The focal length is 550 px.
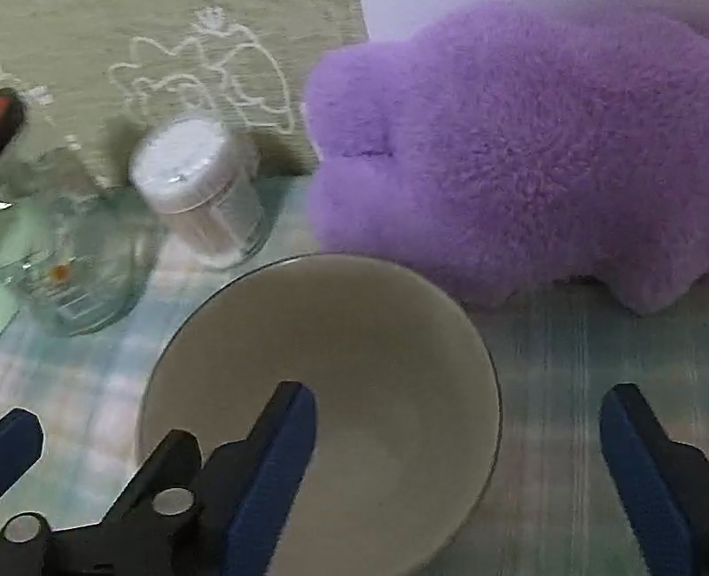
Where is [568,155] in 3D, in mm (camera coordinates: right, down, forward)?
(80, -50, 192)

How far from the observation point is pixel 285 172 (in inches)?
14.18

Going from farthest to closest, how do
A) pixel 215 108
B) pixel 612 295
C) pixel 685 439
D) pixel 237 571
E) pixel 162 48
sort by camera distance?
pixel 215 108 > pixel 162 48 > pixel 612 295 > pixel 685 439 > pixel 237 571

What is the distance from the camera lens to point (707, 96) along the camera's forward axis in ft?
0.577

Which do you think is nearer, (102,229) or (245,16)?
(245,16)

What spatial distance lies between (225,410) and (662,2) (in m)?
0.265

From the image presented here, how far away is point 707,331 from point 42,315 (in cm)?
36.5

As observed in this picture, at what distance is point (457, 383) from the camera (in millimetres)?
176

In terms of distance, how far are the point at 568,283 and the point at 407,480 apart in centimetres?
13.2

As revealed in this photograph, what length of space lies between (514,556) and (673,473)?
142mm

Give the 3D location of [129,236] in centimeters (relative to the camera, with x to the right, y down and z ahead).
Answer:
(-14.7, -3.1, 33.3)

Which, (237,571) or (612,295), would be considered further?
(612,295)

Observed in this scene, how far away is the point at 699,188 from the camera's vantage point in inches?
7.36

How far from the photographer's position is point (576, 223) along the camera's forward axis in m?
0.205

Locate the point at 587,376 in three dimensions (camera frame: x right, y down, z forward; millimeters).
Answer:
(102, 41, 226)

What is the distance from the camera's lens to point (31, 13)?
0.282 meters

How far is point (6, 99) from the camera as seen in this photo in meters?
0.229

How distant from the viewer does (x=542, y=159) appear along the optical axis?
196 mm

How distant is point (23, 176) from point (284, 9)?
160 millimetres

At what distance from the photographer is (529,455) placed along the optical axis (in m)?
0.215

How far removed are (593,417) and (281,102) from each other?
9.53 inches

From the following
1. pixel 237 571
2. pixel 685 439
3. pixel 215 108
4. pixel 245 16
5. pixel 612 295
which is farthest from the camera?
pixel 215 108

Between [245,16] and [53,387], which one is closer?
[245,16]
